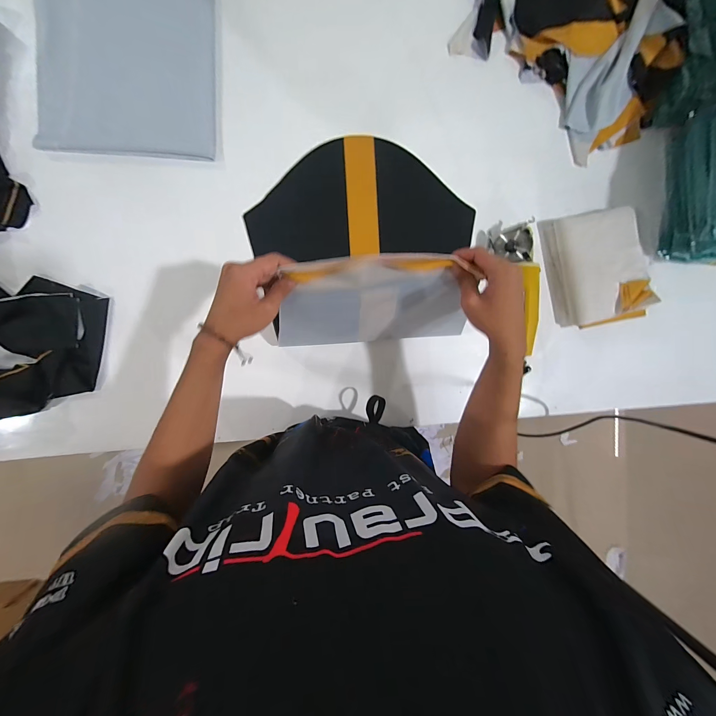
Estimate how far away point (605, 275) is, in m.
0.556
